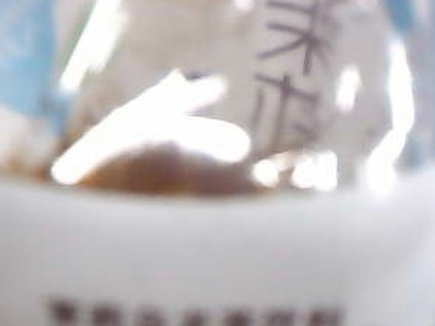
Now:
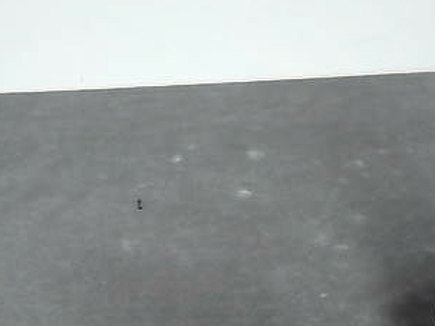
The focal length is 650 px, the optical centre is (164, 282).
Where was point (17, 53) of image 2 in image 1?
out of view
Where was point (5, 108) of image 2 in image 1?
out of view
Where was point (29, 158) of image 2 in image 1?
out of view
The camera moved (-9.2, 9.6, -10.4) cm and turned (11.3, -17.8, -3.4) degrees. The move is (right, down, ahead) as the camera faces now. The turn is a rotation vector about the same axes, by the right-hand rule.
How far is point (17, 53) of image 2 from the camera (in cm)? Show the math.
In image 1: out of view, so can't triangulate
Estimated depth ~ 66.5 cm
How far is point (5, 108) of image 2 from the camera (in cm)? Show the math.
In image 1: out of view, so can't triangulate
Estimated depth ~ 66.1 cm
